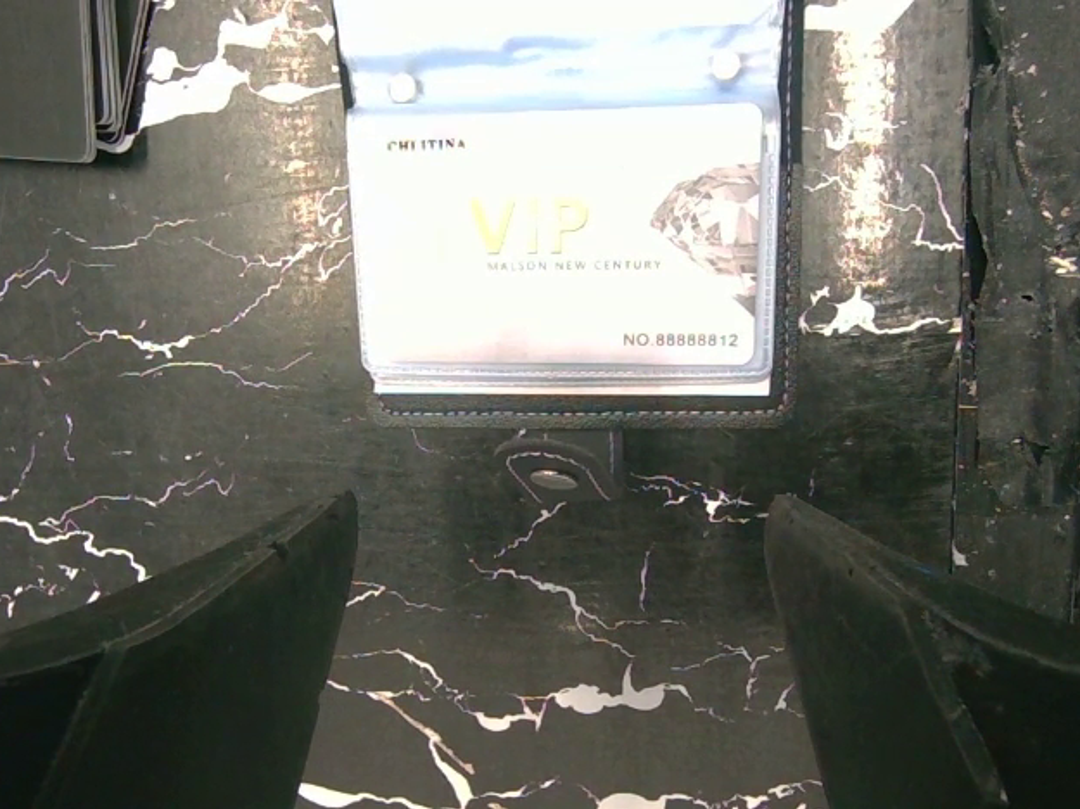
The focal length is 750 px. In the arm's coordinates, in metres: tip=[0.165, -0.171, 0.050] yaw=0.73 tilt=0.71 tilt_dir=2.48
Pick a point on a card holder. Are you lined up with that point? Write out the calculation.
Card holder: pixel (574, 154)
Spot straight below the gripper: (582, 467)
Offset right in the image: about 0.000 m
Offset up in the image: about 0.072 m
Image right, in the arm's axes = (cos(yaw), sin(yaw)) = (cos(0.73), sin(0.73)) = (0.745, 0.667)
Image up, in the arm's axes = (-sin(yaw), cos(yaw)) = (-0.667, 0.745)
Move = offset right * image right + offset up * image up = 0.000 * (0.745, 0.667) + 0.072 * (-0.667, 0.745) = (-0.048, 0.054) m
Target = tip + move = (0.165, -0.171) + (-0.048, 0.054) = (0.117, -0.117) m
Length of the move = sqrt((-0.048)^2 + 0.054^2) = 0.072 m
Lined up (within 0.02 m)? 0.072 >= 0.02, so no
